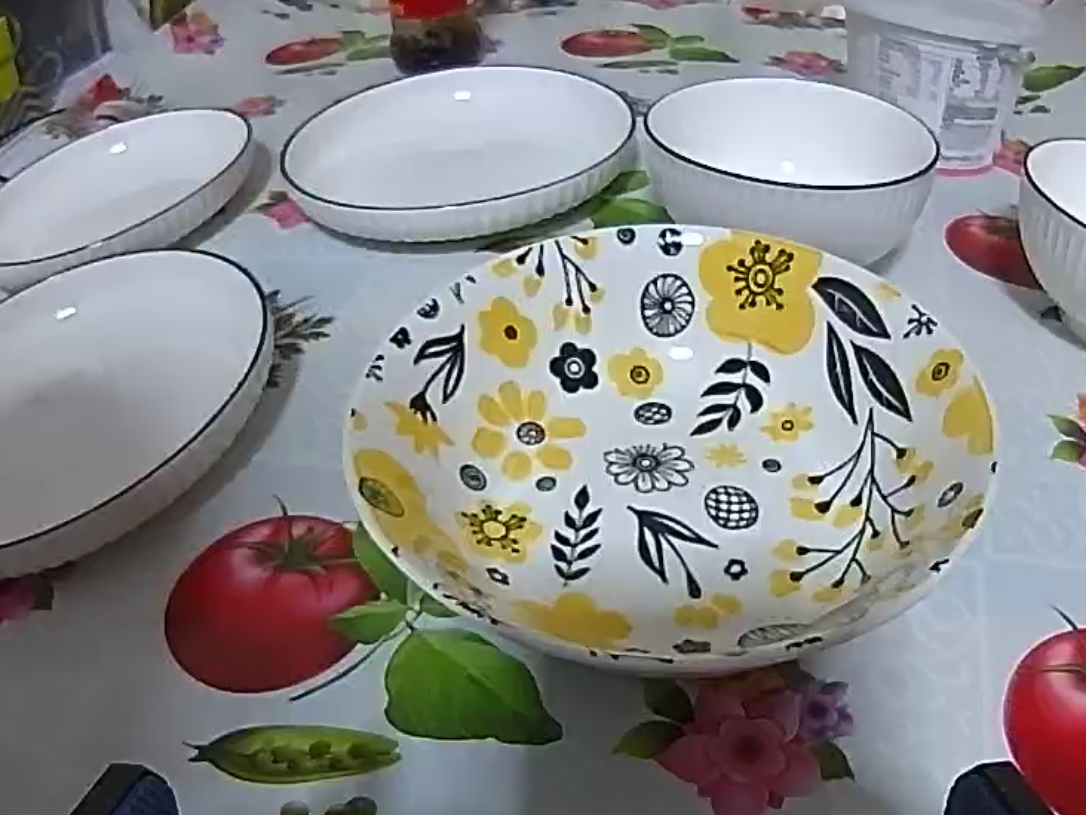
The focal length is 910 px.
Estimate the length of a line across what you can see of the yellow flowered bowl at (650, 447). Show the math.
Real size: about 17.2 cm
Edges: (351, 408), (987, 489)
Size in pixels = sqrt((987 - 351)^2 + (489 - 408)^2) = 641 px
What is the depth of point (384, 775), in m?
0.223
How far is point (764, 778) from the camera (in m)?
0.215
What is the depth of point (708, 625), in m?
0.239
